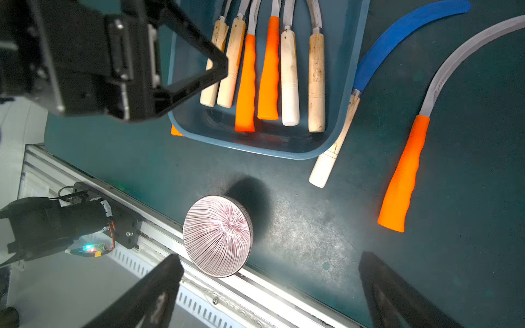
In a pixel editor, which arrow, right or left, would you hold to drag a marker placed on the orange-handled sickle at pixel column 268, row 91 over to the blue-bladed sickle at pixel column 420, row 15? Return JSON.
Answer:
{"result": "right"}
From the camera's view, the space between the blue-bladed sickle at pixel column 420, row 15 and the orange-handled sickle at pixel column 268, row 91 lies on which side of the orange-handled sickle at pixel column 268, row 91, right or left? Return JSON.
Answer:
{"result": "right"}
